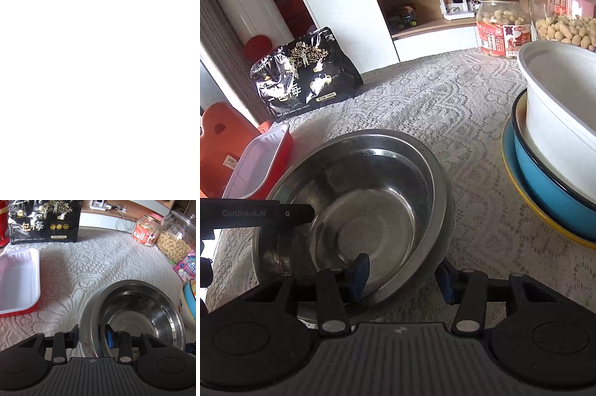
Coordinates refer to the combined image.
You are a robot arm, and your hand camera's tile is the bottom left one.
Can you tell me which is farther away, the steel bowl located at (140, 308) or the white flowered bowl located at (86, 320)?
steel bowl
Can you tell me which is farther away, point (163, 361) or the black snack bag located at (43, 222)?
black snack bag located at (43, 222)
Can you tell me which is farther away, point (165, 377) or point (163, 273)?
point (163, 273)
